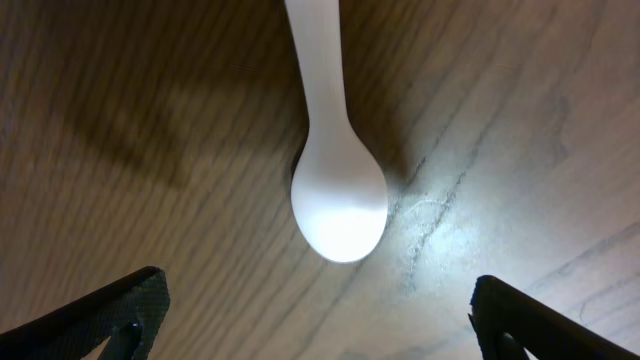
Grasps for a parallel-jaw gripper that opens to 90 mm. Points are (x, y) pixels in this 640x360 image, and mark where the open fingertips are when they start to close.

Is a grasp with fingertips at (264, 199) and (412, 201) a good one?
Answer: Yes

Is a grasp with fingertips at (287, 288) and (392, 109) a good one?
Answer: No

